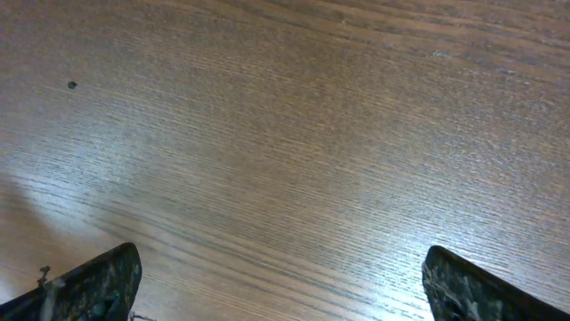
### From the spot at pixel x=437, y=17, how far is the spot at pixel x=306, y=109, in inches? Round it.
That's roughly 3 inches.

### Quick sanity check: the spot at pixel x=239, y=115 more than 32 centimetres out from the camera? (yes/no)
No.

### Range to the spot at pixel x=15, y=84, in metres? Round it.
Roughly 0.19 metres.

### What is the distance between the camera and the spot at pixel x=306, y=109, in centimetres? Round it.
16 centimetres.

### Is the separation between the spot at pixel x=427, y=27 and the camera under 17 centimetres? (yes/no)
Yes.

